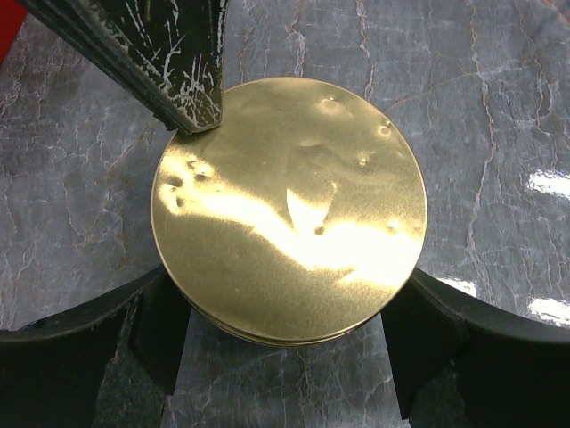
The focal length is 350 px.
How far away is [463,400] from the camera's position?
72mm

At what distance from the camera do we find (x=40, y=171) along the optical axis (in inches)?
6.52

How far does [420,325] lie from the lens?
0.311 ft

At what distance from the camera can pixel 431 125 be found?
0.19 metres

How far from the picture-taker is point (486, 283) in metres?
0.17

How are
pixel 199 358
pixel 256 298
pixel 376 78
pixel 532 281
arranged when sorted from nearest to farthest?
1. pixel 256 298
2. pixel 199 358
3. pixel 532 281
4. pixel 376 78

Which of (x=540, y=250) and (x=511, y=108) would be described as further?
(x=511, y=108)

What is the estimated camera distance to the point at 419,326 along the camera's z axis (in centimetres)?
9.6

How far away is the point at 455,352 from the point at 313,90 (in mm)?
84

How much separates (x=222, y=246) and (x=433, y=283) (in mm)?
62

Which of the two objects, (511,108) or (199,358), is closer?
(199,358)

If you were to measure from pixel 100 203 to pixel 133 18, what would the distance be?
0.12 metres

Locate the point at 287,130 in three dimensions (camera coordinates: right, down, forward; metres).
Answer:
(-0.001, -0.026, 0.107)

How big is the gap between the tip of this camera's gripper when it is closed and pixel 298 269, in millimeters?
54

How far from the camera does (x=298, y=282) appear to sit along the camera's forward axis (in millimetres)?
95

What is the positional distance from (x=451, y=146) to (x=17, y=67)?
23.2 cm

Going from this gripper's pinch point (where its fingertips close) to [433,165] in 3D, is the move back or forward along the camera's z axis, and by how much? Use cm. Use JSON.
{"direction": "forward", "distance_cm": 3.3}

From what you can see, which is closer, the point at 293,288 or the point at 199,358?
the point at 293,288

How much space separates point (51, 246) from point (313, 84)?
5.35 inches

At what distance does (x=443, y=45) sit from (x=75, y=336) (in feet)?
0.75

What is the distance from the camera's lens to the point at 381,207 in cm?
10.2

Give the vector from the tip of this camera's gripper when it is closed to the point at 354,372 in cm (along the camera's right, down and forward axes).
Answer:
(3.0, 5.0, 0.2)

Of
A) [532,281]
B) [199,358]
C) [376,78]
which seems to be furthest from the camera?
[376,78]

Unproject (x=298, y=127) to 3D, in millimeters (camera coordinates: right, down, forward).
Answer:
(3, -27, 108)

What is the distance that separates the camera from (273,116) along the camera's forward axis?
0.11 metres

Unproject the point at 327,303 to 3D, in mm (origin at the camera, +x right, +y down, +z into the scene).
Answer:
(10, 24, 94)

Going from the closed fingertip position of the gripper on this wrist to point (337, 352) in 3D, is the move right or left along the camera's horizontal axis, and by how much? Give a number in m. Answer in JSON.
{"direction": "right", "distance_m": 0.022}
